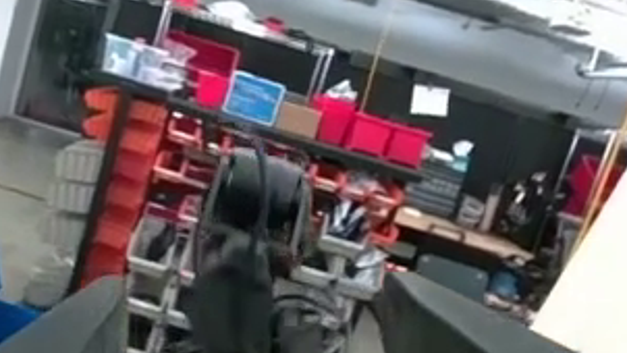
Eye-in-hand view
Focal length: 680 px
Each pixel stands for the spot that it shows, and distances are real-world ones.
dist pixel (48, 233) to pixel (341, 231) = 1.3 meters.
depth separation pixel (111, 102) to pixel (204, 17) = 1.9 meters.
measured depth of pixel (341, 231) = 2.4 meters.
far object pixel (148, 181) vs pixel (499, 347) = Pixel (148, 181).
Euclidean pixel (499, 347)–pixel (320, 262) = 2.4 meters.
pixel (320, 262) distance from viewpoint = 2.4 meters.
